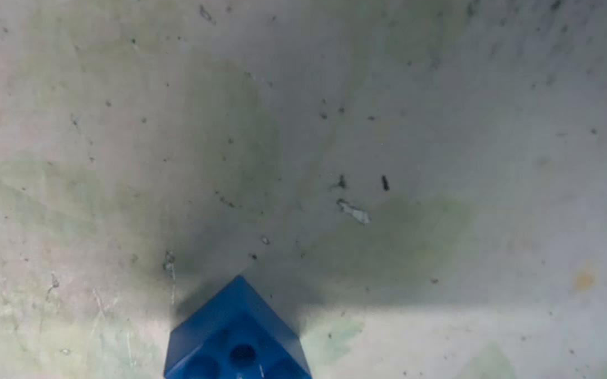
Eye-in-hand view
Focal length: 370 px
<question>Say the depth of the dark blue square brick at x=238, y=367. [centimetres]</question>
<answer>The dark blue square brick at x=238, y=367 sits about 10.4 cm away.</answer>
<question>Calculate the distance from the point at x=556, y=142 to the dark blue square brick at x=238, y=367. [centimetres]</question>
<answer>Estimated: 11.3 cm.</answer>
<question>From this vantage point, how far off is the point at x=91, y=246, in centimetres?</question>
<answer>Maybe 10.6 cm.</answer>
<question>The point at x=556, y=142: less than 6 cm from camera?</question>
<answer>nope</answer>
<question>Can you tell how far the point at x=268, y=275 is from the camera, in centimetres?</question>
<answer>It's about 12.2 cm away.</answer>
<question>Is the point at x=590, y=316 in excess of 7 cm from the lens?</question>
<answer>yep</answer>
